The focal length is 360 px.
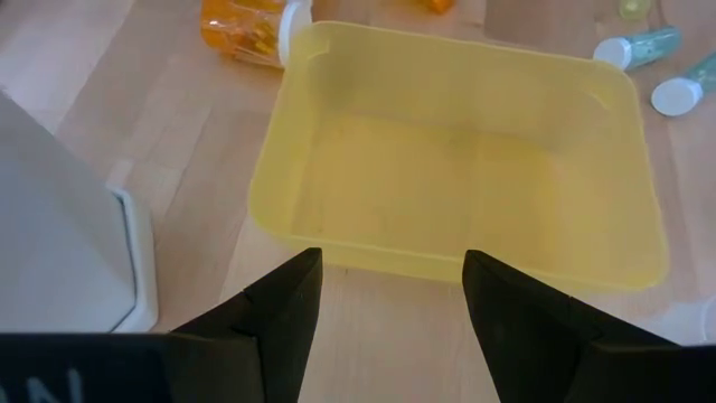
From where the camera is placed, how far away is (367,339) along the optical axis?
0.664 ft

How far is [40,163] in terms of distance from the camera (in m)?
0.120

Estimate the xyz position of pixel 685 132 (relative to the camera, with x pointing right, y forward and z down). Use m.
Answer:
(0.240, 0.266, -0.054)

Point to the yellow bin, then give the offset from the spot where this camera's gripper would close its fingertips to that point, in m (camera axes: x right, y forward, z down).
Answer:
[459,168], offset (0.056, 0.137, -0.044)

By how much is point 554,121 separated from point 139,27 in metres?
0.318

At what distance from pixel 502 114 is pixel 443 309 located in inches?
5.28

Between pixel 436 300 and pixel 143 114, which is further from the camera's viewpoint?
pixel 143 114

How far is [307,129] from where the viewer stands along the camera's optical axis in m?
0.241

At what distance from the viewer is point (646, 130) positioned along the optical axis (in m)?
0.266

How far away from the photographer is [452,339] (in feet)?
0.670

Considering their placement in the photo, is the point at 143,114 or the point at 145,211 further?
the point at 143,114

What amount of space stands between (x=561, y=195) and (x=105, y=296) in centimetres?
26.4

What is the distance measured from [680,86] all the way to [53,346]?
13.88 inches

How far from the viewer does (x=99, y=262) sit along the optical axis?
0.477 feet

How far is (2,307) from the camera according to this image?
0.107m

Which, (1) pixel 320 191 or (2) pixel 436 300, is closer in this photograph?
(2) pixel 436 300

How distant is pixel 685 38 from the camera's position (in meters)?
0.303

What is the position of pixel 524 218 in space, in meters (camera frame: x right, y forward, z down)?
(0.106, 0.234, 0.009)
